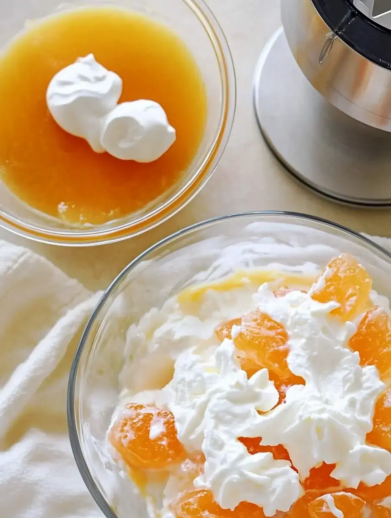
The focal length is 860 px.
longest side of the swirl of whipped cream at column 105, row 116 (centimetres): 7
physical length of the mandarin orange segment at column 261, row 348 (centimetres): 4
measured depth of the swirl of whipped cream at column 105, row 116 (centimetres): 47
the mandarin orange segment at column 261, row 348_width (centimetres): 3
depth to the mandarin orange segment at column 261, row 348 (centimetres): 40
